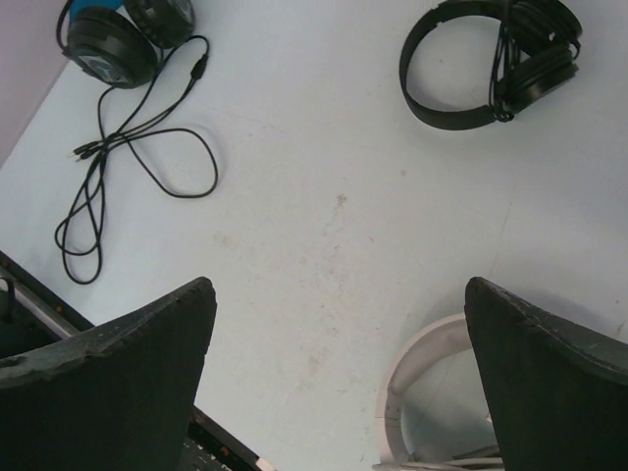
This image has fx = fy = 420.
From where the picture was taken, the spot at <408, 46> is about 45 cm away.
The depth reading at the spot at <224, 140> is 52 cm.
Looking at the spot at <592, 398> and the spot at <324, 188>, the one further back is the spot at <324, 188>.
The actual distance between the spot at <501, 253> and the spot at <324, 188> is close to 20 cm.
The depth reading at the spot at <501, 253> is 39 cm.
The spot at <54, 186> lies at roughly 60 cm from the camera.
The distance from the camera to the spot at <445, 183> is 42 cm.
